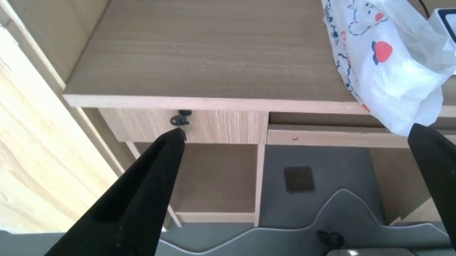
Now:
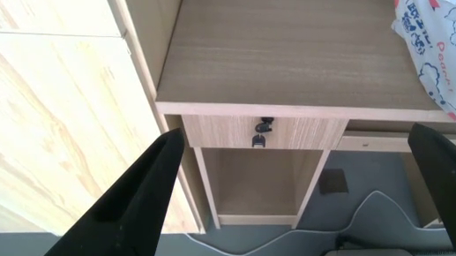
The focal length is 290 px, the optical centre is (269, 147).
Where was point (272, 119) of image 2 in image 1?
[190, 112]
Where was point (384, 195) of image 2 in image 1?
[351, 193]
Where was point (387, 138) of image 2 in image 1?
[314, 131]
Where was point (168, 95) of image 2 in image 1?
[76, 88]
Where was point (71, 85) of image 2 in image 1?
out of view
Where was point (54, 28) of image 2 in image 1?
out of view
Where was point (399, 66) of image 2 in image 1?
[323, 58]
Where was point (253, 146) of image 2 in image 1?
hidden
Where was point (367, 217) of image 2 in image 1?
[331, 215]
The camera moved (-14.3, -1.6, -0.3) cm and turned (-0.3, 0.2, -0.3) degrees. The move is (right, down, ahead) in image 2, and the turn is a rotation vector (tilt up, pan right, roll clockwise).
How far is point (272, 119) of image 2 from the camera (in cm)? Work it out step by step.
In image 1: (190, 112)
Lens distortion: small
With the camera's turn undone = (190, 112) rotated by (0.3, -0.2, 0.3) degrees = (189, 110)
Parallax in x = 189 - 272 = -83 px
Pixels from centre = 189 - 269 = -80 px
Depth = (focal length * move right - pixels from centre * move ahead) / parallax = (290 * (-14.3) - (-80) * (-0.3)) / (-83) = (-4147 - 24) / (-83) = -4171 / (-83) = 50.3 cm
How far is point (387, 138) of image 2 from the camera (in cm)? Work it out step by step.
In image 1: (314, 131)
Lens distortion: small
With the camera's turn undone = (314, 131) rotated by (0.3, -0.2, 0.3) degrees = (313, 130)
Parallax in x = 313 - 387 = -74 px
Pixels from centre = 313 - 269 = 44 px
Depth = (focal length * move right - pixels from centre * move ahead) / parallax = (290 * (-14.3) - 44 * (-0.3)) / (-74) = (-4147 - (-13.2)) / (-74) = -4133.8 / (-74) = 55.9 cm
